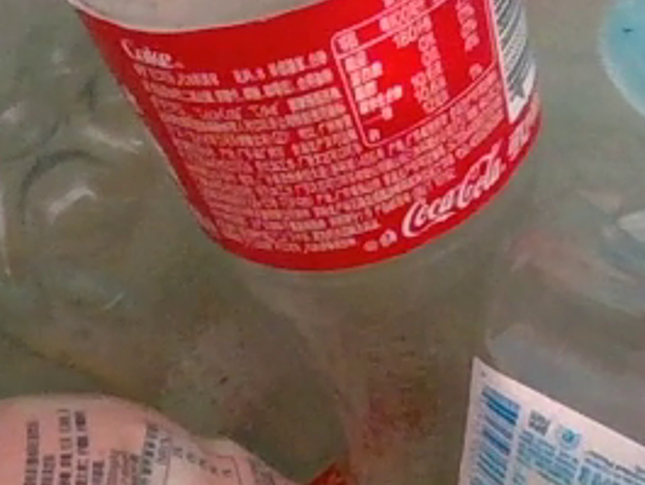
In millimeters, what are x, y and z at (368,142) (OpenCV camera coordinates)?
(6, -13, 130)

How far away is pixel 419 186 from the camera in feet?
0.45

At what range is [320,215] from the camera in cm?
13.8

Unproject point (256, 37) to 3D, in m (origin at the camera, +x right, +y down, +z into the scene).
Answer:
(-0.008, -0.025, 0.119)

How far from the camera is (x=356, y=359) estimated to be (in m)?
0.16

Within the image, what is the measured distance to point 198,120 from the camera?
5.12 inches

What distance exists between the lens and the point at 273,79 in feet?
0.40

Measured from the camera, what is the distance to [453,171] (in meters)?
0.14

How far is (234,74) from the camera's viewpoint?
0.12m

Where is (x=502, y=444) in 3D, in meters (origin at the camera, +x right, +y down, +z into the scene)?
(0.025, 0.028, 0.131)

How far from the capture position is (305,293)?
6.05 inches

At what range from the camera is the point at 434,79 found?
12.8cm
